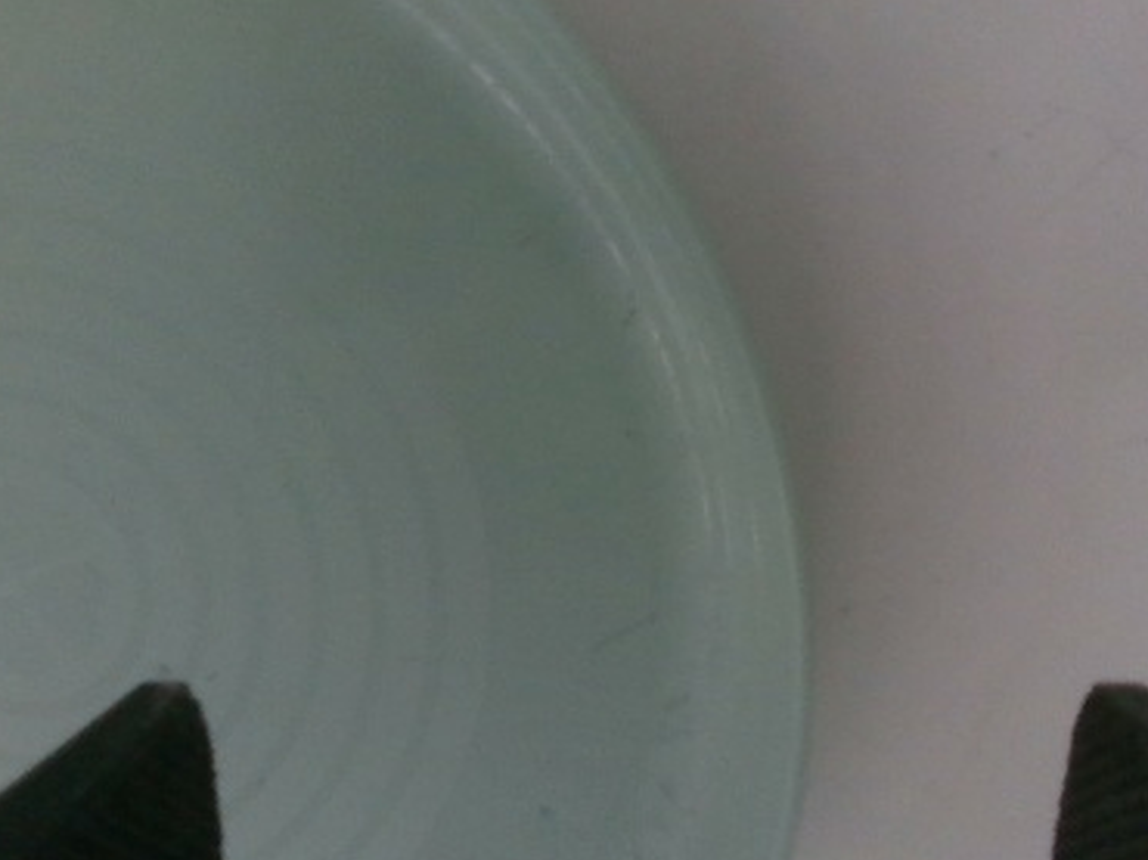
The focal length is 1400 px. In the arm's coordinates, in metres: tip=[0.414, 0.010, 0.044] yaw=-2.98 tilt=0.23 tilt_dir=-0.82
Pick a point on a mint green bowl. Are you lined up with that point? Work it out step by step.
Mint green bowl: pixel (153, 336)
Spot straight below the gripper: (648, 679)
Gap right in the picture ≈ -0.055 m
Gap up in the picture ≈ 0.037 m
Picture right, in the arm's axes = (cos(yaw), sin(yaw)) = (cos(-2.98), sin(-2.98)) = (-0.987, -0.161)
Picture up, in the arm's axes = (-sin(yaw), cos(yaw)) = (0.161, -0.987)
Move = gap right * picture right + gap up * picture up = -0.055 * (-0.987, -0.161) + 0.037 * (0.161, -0.987) = (0.060, -0.028) m
Target = tip + move = (0.414, 0.010) + (0.060, -0.028) = (0.474, -0.018) m
Distance to move = sqrt(0.060^2 + (-0.028)^2) = 0.066 m
Lined up (within 0.02 m)? 0.066 >= 0.02, so no
